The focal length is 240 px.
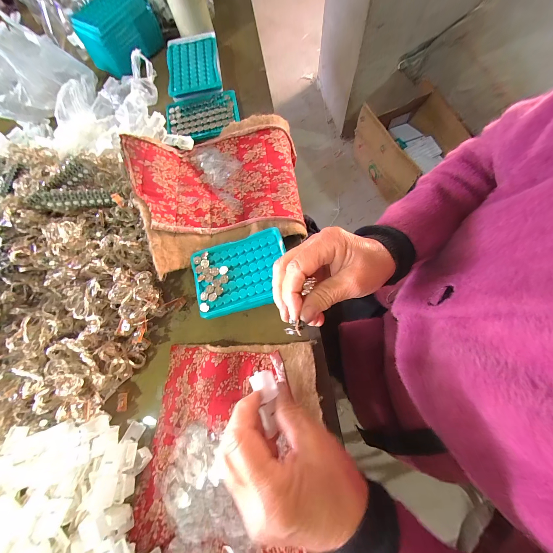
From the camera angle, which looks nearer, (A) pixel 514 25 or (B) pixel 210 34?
(B) pixel 210 34

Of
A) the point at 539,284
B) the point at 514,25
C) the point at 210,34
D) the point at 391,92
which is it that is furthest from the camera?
the point at 391,92

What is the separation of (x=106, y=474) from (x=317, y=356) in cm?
27.7

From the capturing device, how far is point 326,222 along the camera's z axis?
3.737 feet

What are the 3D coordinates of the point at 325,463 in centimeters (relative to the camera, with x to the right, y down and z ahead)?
(3.5, 13.5, 17.1)

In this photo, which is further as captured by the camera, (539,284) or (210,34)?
(210,34)

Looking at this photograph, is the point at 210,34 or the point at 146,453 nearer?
the point at 146,453

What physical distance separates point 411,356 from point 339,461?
0.15m

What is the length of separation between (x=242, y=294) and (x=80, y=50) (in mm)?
727

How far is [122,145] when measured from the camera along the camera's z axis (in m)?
0.36

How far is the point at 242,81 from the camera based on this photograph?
541 mm

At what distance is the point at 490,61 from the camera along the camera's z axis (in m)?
0.70

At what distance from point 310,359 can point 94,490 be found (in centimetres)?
27.1

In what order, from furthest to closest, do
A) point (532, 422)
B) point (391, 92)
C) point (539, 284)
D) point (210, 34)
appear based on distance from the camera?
point (391, 92)
point (210, 34)
point (539, 284)
point (532, 422)

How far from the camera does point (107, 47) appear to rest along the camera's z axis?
0.45 m

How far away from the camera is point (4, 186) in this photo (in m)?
0.37

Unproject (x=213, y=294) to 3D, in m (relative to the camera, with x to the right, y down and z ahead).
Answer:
(-0.083, 0.024, 0.314)

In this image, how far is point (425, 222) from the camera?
25.6 cm

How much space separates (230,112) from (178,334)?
391 millimetres

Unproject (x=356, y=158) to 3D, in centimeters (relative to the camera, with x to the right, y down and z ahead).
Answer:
(37.2, -55.2, 110.5)

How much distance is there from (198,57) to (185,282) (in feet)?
1.40

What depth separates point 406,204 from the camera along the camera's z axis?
0.28 metres

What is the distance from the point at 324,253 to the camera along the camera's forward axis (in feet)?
0.70
